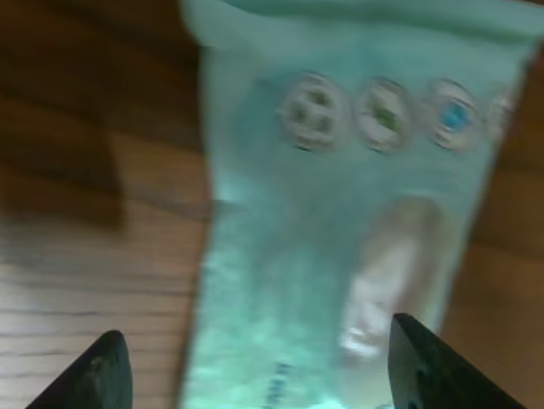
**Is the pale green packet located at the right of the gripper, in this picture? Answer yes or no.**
yes

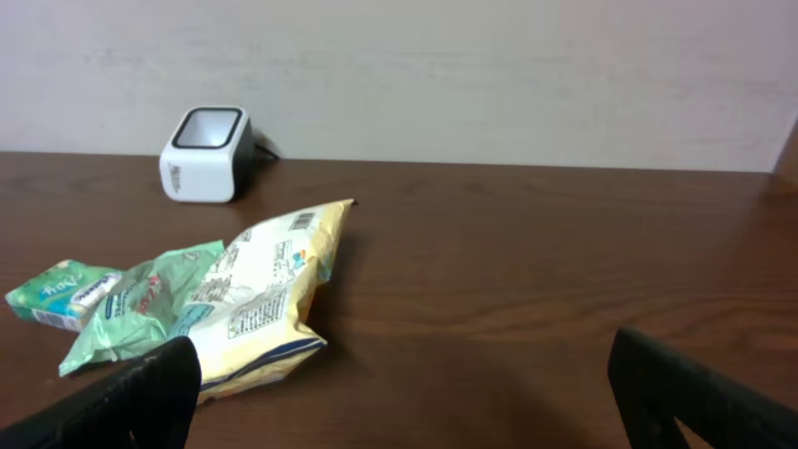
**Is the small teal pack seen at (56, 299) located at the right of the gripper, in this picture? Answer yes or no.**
no

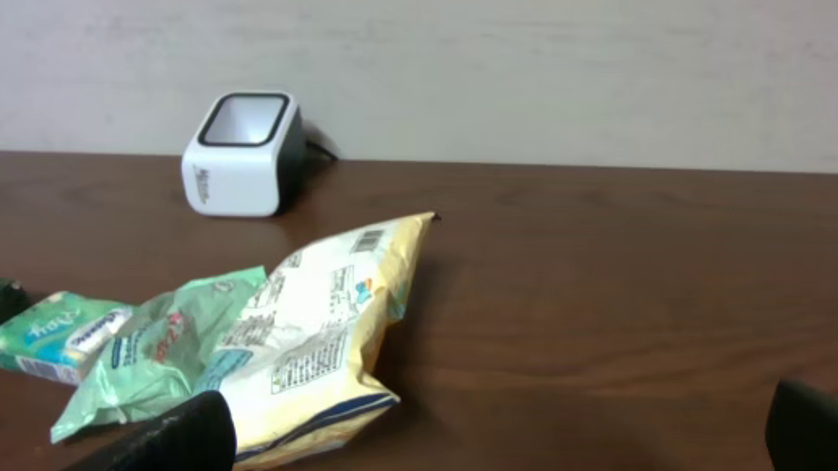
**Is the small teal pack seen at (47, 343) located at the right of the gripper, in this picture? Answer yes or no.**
no

